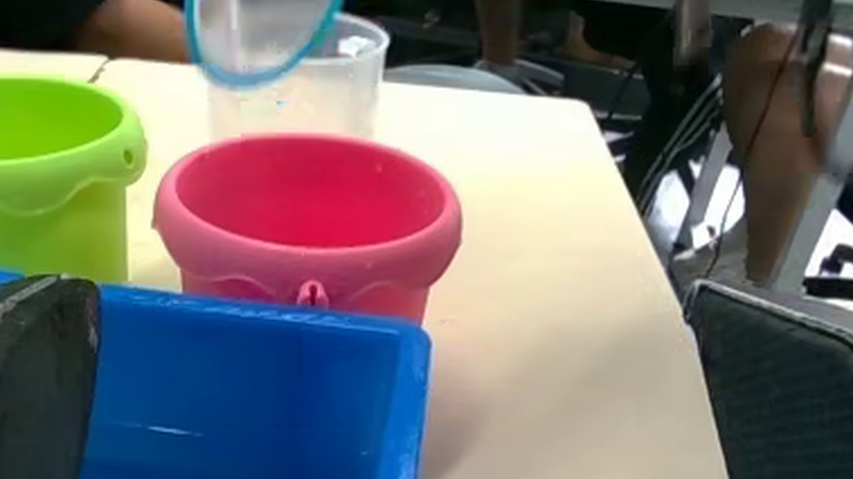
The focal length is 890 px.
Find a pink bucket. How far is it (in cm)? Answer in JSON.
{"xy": [286, 219], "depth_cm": 36.9}
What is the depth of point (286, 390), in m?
0.281
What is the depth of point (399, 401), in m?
0.242
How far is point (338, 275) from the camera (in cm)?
28.5
